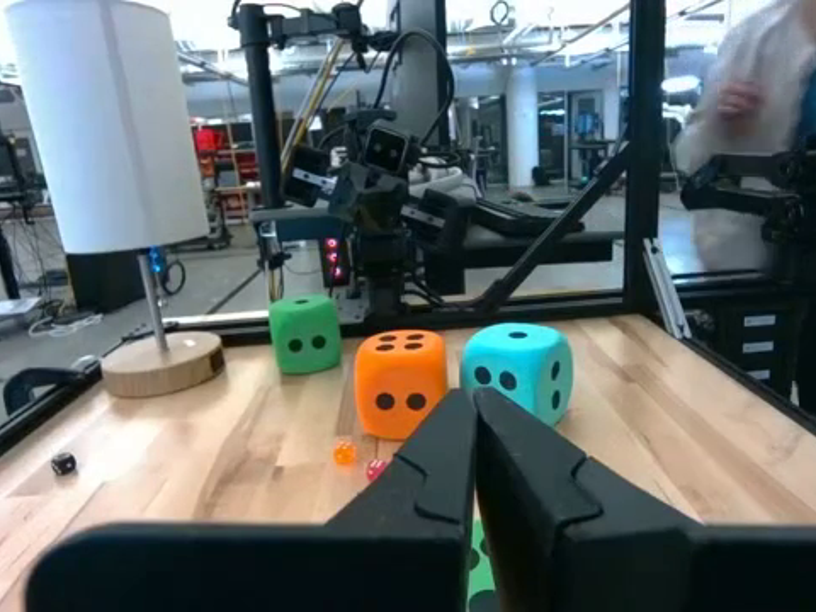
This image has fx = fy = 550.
Operator: How far are the pincers' tips from the teal die at pixel (517,357)? Use mm.
Robot: 366
